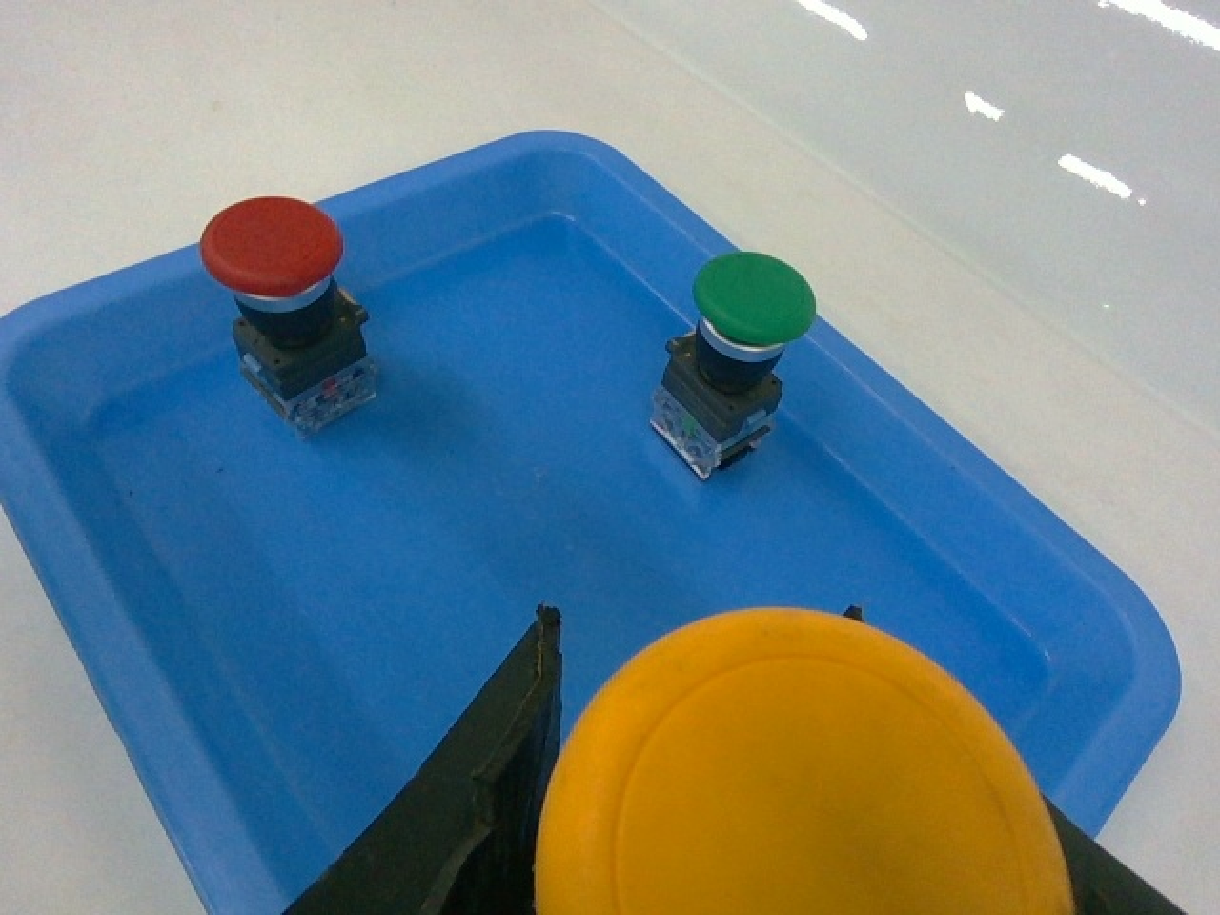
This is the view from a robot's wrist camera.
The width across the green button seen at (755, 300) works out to thirty-seven millimetres.
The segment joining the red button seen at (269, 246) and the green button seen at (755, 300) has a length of one hundred forty-three millimetres.
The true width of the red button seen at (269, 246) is thirty-eight millimetres.
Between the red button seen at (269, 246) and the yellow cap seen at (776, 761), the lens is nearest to the yellow cap.
